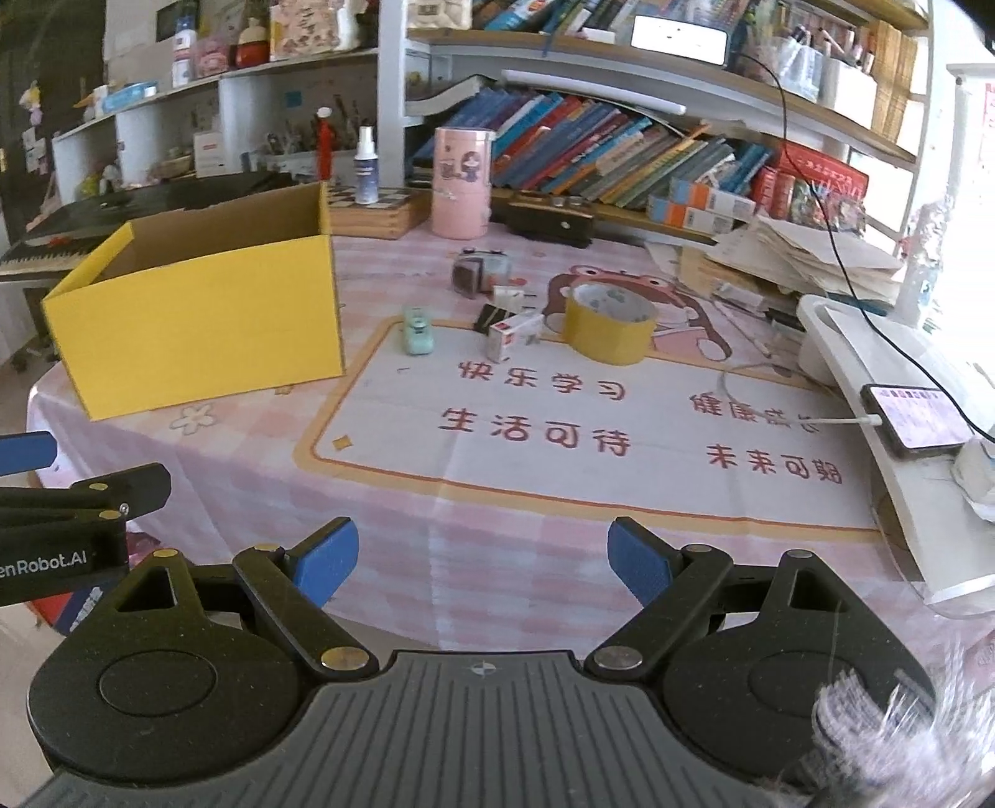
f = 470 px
For my lab report, what is the width of the tape roll at column 609, row 324? Reply in plain English.
7.8 centimeters or so.

What's the range from the camera to the tape roll at column 609, row 324? Reply in plain English.
About 37.3 centimeters.

